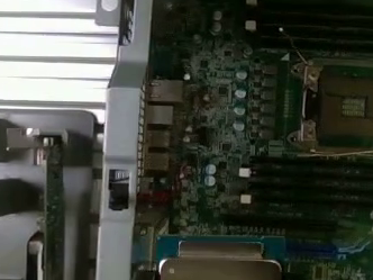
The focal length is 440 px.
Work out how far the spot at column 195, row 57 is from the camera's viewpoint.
The spot at column 195, row 57 sits about 36.9 centimetres away.
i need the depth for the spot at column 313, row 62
Somewhere near 36.2 centimetres.
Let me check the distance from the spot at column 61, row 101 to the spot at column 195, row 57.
About 12.5 centimetres apart.
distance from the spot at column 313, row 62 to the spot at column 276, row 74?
I get 3.1 centimetres.
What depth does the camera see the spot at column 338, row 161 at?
35.8 centimetres from the camera.
